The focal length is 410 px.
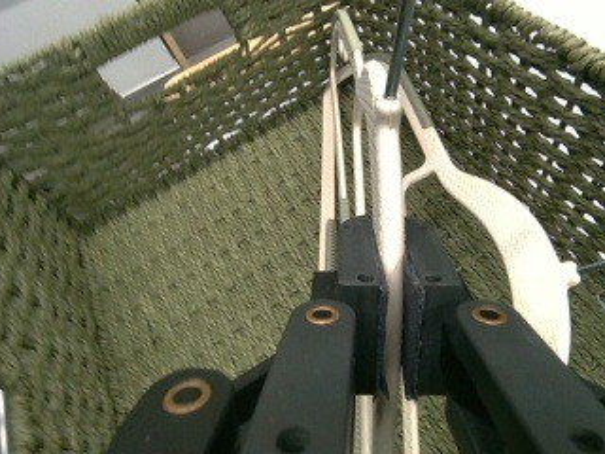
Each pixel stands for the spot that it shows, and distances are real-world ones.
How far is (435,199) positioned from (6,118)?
253 mm

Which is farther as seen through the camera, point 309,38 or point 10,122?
point 309,38

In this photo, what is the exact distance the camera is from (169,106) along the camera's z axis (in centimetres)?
28.1

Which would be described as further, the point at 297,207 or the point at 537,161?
the point at 297,207

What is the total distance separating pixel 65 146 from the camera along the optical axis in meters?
0.271

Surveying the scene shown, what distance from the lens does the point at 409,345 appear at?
8.2cm

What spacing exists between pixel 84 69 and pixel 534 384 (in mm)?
268

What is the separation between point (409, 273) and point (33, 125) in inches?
10.12

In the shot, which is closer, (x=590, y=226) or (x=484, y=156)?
(x=590, y=226)

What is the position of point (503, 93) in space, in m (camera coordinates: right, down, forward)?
(0.095, -0.063, 0.184)

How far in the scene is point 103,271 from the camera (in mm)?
296

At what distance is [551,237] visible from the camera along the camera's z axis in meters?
0.211

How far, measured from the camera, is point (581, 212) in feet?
0.585

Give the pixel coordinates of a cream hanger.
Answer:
(392, 190)

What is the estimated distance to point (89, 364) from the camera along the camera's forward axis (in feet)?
0.783

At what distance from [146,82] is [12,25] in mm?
357

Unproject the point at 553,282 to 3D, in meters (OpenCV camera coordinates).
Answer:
(0.056, 0.013, 0.087)

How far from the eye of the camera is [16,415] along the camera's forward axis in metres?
0.175
